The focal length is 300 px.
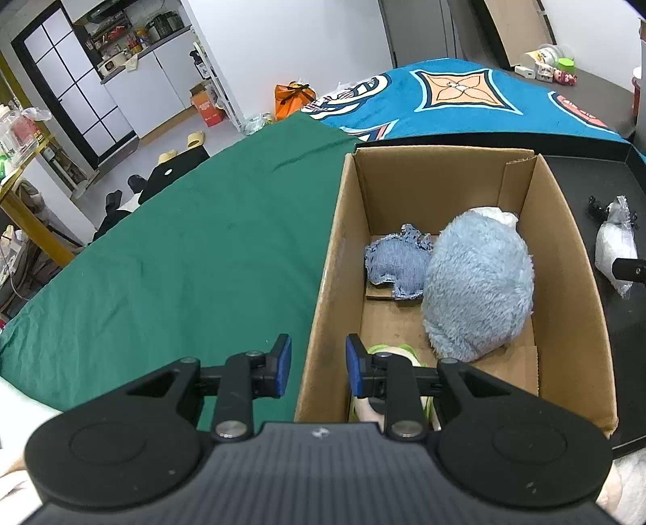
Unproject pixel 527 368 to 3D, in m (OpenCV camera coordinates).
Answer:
(0.151, 0.072, 0.172)

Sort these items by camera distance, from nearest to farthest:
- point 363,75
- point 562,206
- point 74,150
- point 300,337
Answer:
point 562,206 → point 300,337 → point 363,75 → point 74,150

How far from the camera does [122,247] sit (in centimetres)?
45.2

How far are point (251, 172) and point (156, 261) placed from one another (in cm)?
20.1

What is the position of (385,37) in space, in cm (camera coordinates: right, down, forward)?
(36.7, -128.0, 126.7)

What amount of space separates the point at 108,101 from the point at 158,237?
2.832m

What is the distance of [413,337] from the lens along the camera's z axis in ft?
0.715

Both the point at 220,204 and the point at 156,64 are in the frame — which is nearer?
the point at 220,204

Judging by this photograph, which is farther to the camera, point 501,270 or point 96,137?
point 96,137

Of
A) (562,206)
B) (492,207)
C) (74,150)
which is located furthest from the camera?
(74,150)

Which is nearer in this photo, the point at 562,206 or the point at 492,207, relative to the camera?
the point at 562,206

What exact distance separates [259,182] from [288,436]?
41.0 centimetres

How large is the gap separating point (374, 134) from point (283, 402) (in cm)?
38.0

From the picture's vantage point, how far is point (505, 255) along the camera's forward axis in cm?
14.8

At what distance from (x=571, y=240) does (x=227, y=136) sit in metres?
1.801

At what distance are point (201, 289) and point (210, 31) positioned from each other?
1.284 m

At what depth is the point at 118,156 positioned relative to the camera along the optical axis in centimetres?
230.8

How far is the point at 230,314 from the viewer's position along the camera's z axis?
30.3cm

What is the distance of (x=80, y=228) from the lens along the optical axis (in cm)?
131.4

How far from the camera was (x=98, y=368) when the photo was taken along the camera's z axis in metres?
0.318

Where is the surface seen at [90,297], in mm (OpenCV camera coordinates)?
(-396, 50, 409)

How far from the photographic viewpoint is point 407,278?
0.222m

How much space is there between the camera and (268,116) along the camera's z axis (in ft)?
4.129
